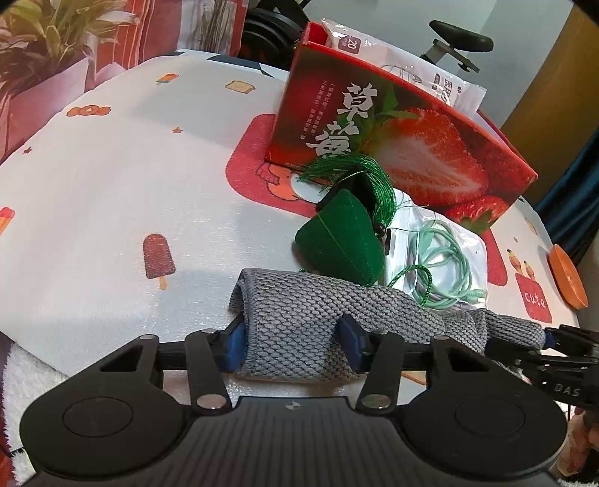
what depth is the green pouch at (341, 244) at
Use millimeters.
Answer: 176 millimeters
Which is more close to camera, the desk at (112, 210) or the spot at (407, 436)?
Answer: the spot at (407, 436)
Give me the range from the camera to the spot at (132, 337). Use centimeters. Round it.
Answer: 14 centimeters
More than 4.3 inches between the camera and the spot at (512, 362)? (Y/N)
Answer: Y
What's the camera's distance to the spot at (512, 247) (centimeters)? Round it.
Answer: 36 centimeters
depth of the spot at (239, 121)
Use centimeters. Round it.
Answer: 31 centimeters
